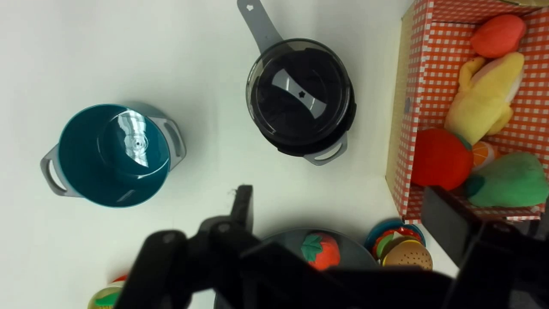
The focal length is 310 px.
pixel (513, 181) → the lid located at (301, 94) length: 26 cm
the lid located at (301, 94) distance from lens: 33 cm
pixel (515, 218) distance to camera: 37 cm
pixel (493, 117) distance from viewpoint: 39 cm
